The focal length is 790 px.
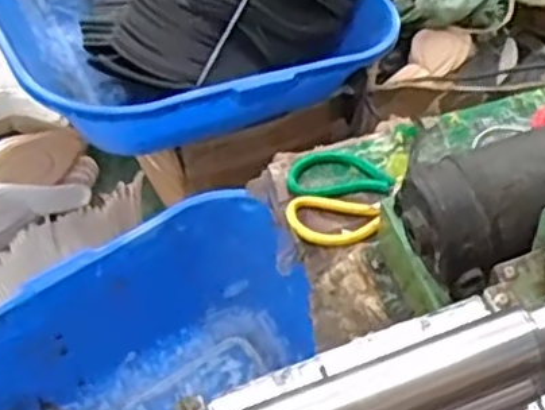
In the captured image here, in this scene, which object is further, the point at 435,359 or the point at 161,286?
the point at 161,286

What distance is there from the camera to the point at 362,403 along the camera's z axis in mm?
387

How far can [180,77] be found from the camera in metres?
1.087

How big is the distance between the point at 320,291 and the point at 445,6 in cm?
74.4

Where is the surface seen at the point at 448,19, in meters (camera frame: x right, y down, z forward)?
(0.289, -0.306, 1.286)

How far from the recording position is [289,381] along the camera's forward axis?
0.439 m

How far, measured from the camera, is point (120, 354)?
97.5 centimetres

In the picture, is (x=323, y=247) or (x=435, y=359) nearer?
(x=435, y=359)

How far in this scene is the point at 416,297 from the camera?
673mm

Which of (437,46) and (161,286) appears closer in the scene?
(161,286)

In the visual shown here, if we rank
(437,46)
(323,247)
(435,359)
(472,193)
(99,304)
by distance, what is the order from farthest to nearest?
(437,46) → (99,304) → (323,247) → (472,193) → (435,359)

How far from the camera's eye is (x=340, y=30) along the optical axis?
1182mm

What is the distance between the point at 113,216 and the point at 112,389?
1.507 feet

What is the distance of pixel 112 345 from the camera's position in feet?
3.178

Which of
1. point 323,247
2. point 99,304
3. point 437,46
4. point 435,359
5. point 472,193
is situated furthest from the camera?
point 437,46

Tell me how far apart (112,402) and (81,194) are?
1.566 ft

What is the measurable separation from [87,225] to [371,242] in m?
0.749

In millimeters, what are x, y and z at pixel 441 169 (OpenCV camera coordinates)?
(117, -25, 539)

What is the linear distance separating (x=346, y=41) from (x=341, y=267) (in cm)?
57.6

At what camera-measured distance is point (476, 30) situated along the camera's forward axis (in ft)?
4.402

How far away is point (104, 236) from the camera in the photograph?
137.7 centimetres

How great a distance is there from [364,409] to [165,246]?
594 millimetres

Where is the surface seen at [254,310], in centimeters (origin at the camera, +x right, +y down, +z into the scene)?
(-2.2, 13.3, 100.6)
